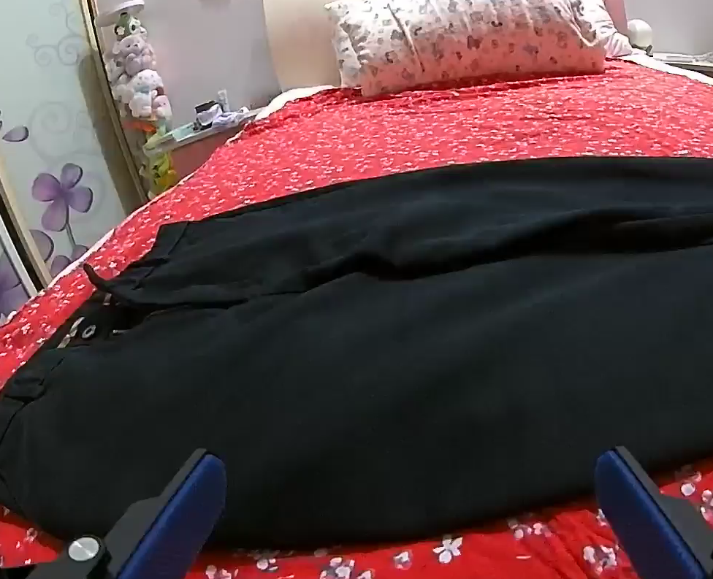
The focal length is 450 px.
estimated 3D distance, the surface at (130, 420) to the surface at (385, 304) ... 14.6 centimeters
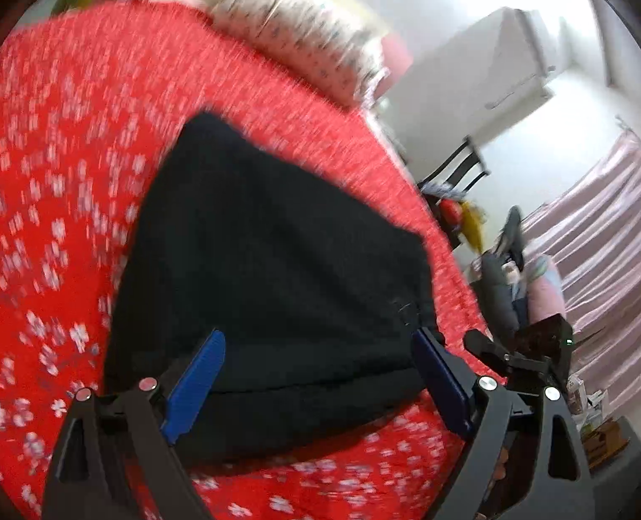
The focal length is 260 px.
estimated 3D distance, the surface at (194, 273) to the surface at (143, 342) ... 4.4 centimeters
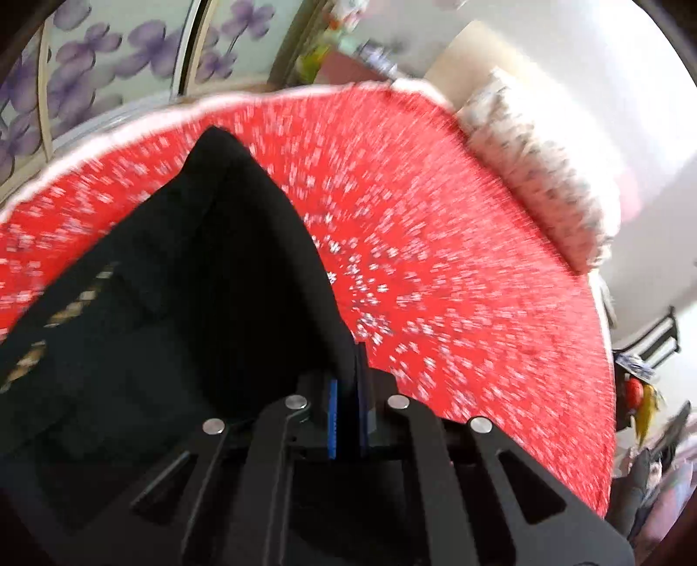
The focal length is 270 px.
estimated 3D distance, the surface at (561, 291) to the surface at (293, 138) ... 76.7 centimeters
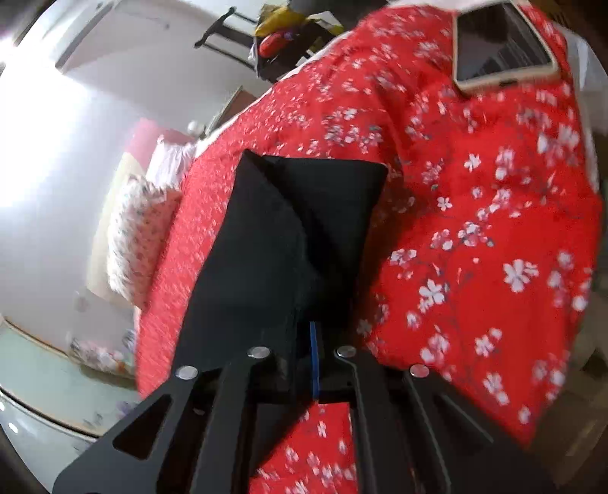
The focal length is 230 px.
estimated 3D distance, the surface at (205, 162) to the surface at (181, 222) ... 26.3 centimeters
